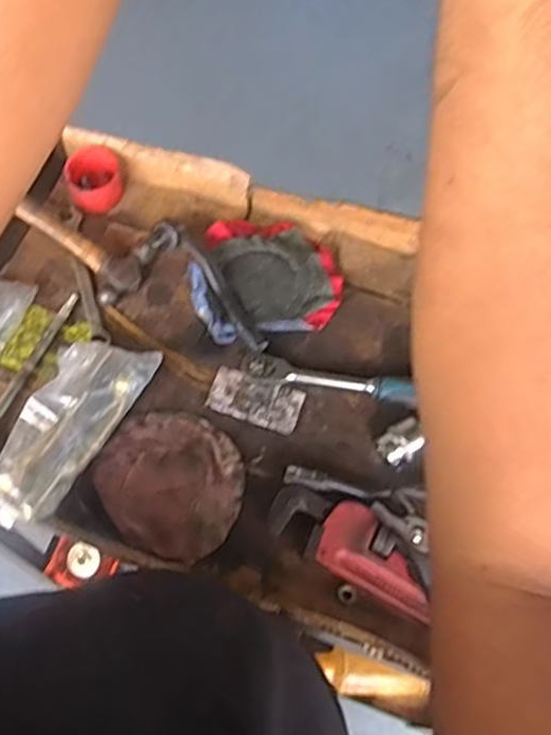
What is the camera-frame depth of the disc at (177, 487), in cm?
71.7
